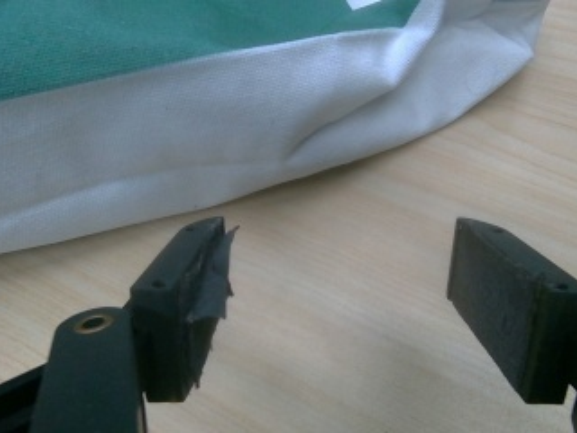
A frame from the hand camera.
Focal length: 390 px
### What distance separates the surface at (152, 332) from the camera?
71 millimeters

### Say the depth of the surface at (89, 381).
56 millimeters

### I need to know which is nearer the camera, the surface at (330, 143) or the surface at (561, 343).
the surface at (561, 343)

